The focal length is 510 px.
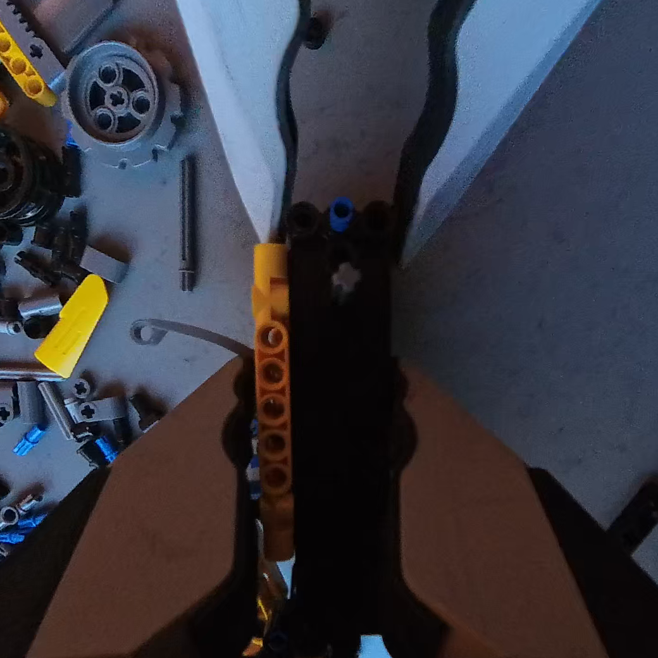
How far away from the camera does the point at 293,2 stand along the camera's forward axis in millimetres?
94

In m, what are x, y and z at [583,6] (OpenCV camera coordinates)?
(0.042, -0.051, 0.095)

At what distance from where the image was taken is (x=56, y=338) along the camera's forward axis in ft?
0.602

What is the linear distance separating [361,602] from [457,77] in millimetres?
115

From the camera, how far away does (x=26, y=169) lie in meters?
0.172

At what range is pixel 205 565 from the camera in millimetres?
69

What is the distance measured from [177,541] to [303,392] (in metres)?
0.054

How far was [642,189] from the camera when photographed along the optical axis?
17.6 cm

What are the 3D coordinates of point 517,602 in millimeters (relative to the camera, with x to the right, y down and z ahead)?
(26, 38, 65)

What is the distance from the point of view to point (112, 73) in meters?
0.181

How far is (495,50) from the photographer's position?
0.325 ft

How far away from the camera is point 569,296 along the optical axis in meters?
0.177

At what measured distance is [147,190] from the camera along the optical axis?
0.617 feet

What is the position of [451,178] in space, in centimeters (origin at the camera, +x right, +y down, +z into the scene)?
(2.5, -2.9, 11.3)
